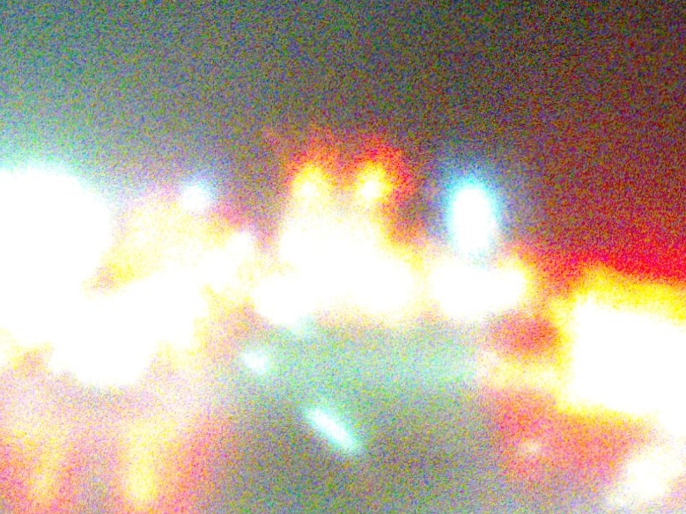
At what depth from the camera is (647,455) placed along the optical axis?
13.1 m

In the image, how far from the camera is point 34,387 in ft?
93.5

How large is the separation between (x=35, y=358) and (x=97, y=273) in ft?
3.27

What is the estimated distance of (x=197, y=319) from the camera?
28.6 m

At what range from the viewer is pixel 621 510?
13.2m

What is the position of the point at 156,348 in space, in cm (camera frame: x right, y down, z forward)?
(-177, 86, 2847)

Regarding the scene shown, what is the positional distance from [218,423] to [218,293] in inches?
48.4

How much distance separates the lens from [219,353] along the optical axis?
28651mm

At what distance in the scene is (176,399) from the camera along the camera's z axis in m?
28.5

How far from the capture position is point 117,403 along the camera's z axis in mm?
28457

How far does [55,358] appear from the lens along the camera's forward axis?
28.6 m

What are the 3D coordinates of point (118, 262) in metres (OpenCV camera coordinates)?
(-2.12, 0.06, 28.43)

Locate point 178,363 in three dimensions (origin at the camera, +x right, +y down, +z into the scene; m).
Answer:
(-1.56, 1.00, 28.51)

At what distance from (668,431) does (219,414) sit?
15695mm

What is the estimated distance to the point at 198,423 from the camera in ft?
94.1
